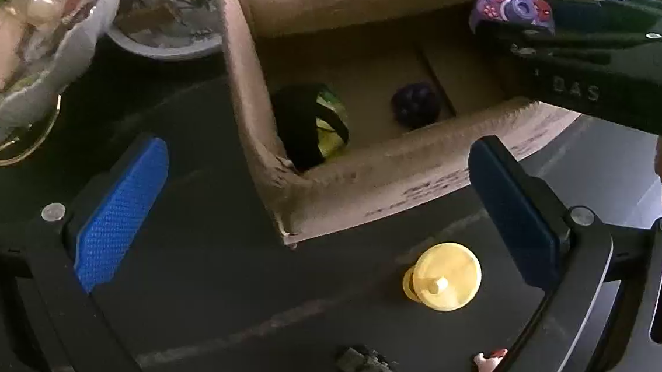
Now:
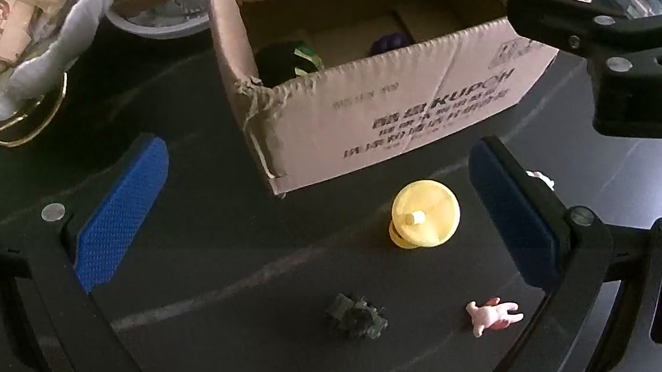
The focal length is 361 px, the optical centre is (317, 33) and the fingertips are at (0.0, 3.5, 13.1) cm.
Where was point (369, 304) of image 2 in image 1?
[380, 360]
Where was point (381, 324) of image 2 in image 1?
out of view
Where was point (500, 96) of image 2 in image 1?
[527, 149]
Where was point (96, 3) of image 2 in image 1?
[94, 25]
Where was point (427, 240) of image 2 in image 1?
[447, 304]
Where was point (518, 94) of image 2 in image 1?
[541, 144]
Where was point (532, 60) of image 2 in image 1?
[561, 123]
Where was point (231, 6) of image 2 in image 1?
[248, 47]
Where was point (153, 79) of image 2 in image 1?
[156, 106]
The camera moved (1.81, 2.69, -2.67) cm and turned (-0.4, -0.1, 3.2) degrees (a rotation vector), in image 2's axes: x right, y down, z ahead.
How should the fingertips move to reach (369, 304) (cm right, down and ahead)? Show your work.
Match in image 1: (380, 360)
Lens distortion: too large to triangulate
Depth by eye ≈ 19.4 cm
Right of the camera ≈ 3.5 cm
Down from the camera ≈ 18.6 cm
From the fingertips = (right, down, depth) - fingertips = (3.5, 18.6, 19.4) - (0.0, 3.5, 13.1) = (3.5, 15.1, 6.3) cm
Between the fingers? no
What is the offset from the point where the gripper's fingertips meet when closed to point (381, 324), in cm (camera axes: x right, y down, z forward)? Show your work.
Match in image 1: out of view, so can't triangulate
Depth by eye ≈ 17.2 cm
Right of the camera ≈ 4.1 cm
Down from the camera ≈ 18.6 cm
From the fingertips = (right, down, depth) - fingertips = (4.1, 18.6, 17.2) - (0.0, 3.5, 13.1) = (4.1, 15.1, 4.1) cm
Between the fingers? no
